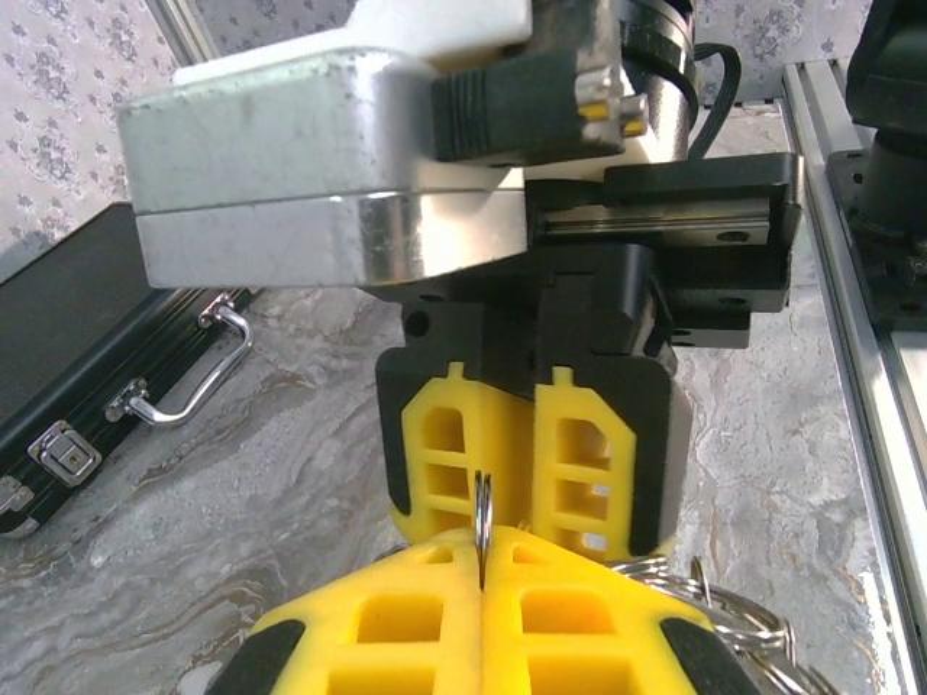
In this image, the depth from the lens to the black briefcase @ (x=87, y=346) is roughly 37.8 cm.
